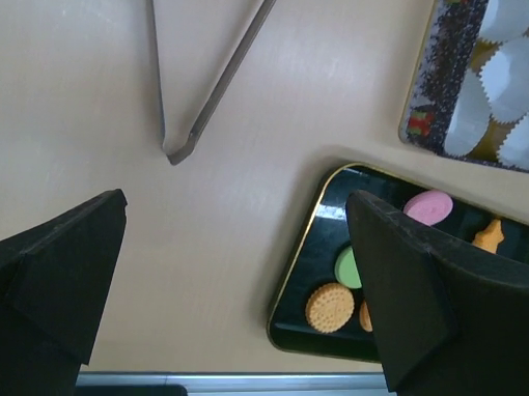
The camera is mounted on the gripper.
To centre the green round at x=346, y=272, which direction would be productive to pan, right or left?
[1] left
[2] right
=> 2
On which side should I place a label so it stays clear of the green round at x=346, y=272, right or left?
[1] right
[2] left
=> 2
